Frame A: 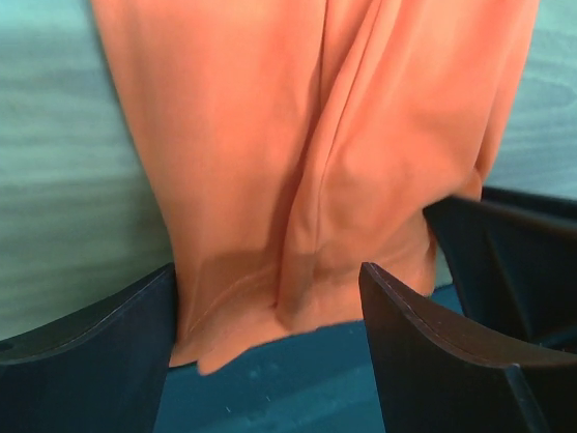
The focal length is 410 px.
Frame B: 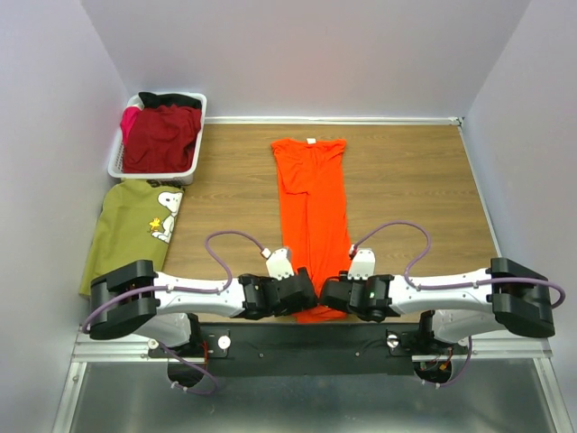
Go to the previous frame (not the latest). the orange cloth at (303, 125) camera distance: 15 centimeters
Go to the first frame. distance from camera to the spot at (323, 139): 15 centimeters
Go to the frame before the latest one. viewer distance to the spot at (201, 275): 14 centimeters
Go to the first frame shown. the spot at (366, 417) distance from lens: 25 centimeters
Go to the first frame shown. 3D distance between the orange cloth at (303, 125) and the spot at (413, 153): 5 centimeters
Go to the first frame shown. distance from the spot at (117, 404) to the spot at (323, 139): 10 centimeters
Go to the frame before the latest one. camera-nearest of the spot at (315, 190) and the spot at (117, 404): The spot at (117, 404)
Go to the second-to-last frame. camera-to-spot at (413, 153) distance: 17 centimeters
